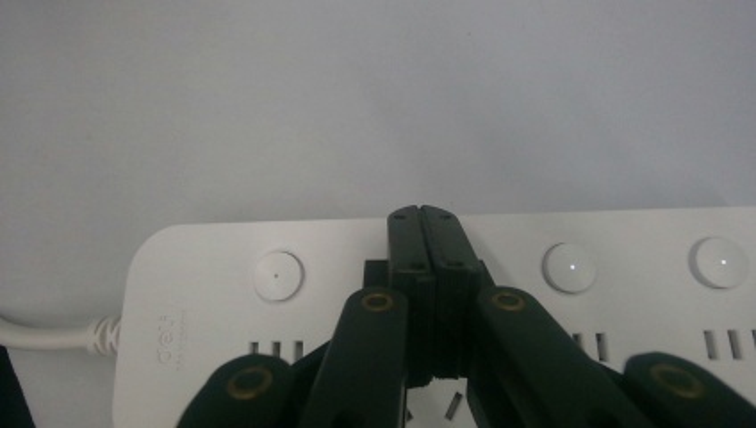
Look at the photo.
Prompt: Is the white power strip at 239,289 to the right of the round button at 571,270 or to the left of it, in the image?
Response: left

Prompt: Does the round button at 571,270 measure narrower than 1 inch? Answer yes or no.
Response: yes

